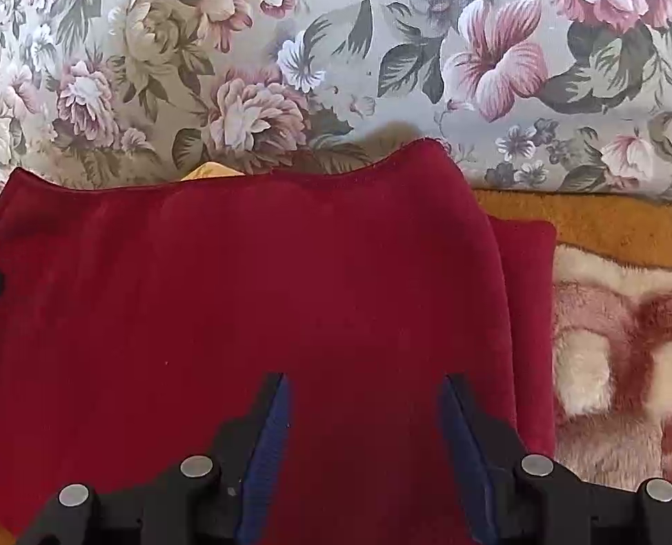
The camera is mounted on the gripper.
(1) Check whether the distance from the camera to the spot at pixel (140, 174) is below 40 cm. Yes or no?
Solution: yes
